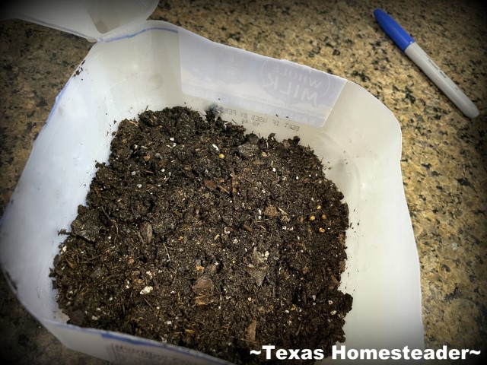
[request] Give me the longest visible dimension of the blue marker at (425, 63).
[reply] 13.0 cm
[request] gripper aperture needed for the blue marker at (425, 63)?
[reply] 1.3 cm
[request] Estimate the camera's range to the blue marker at (425, 63).
[reply] 47.4 cm
